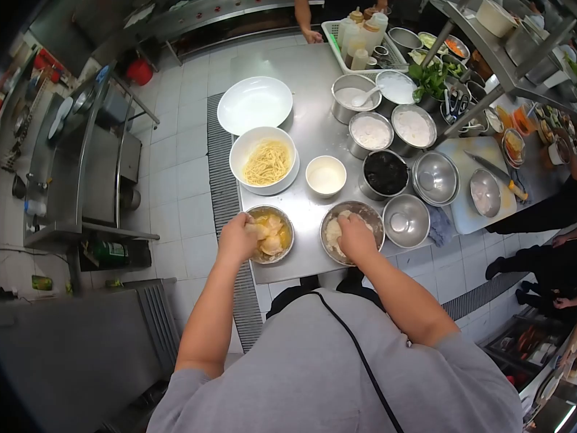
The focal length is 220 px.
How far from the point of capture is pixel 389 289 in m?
0.415

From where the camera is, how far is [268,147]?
0.636m

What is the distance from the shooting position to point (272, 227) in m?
0.621

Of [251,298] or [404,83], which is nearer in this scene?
[404,83]

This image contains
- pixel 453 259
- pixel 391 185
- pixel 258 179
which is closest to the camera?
pixel 391 185

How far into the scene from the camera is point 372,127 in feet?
2.092

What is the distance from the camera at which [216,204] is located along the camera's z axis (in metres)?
1.562

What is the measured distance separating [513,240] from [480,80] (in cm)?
174.9

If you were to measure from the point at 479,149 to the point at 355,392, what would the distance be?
92.8 centimetres

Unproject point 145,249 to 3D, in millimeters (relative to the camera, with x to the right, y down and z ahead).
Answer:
(-1134, 257, 1486)

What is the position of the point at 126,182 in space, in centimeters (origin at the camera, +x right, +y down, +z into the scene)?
(-134.4, -27.3, 147.4)

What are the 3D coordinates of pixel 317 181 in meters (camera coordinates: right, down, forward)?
(0.081, -0.097, 0.620)

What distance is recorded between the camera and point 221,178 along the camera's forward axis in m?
1.573

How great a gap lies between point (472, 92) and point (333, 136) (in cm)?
65.4

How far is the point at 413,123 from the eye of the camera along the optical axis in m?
0.616

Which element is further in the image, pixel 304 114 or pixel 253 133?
pixel 304 114

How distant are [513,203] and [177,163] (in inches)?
85.62

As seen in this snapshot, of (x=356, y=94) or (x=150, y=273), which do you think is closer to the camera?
(x=356, y=94)

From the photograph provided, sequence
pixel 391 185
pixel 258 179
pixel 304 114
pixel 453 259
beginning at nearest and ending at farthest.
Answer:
pixel 391 185
pixel 258 179
pixel 304 114
pixel 453 259

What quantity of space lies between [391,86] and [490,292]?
79.14 inches

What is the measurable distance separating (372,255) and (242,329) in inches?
49.68

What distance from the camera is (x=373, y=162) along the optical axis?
575mm

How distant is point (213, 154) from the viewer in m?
1.617
